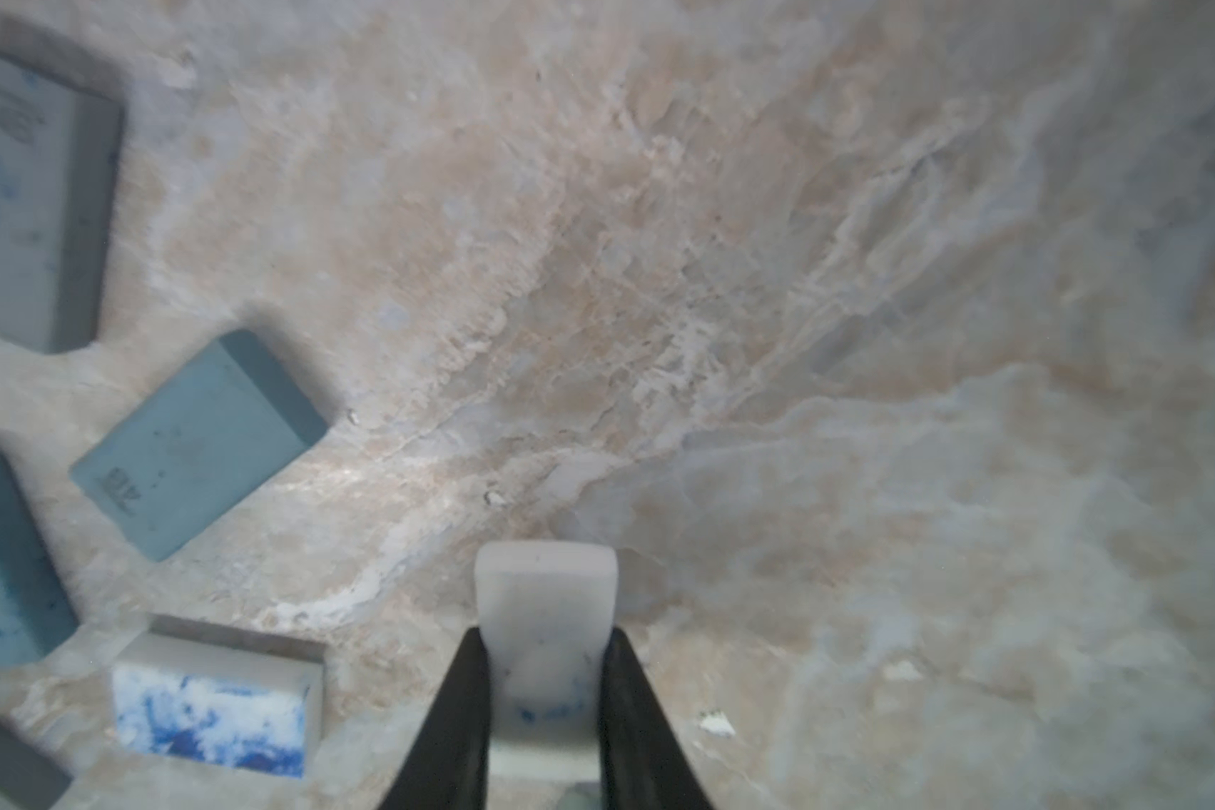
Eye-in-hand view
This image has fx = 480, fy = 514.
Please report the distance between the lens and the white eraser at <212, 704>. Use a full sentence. The range from the camera to the white eraser at <212, 704> is 108 mm.
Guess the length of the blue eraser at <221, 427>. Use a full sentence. The span of the blue eraser at <221, 427> along its longest direction is 45 mm.
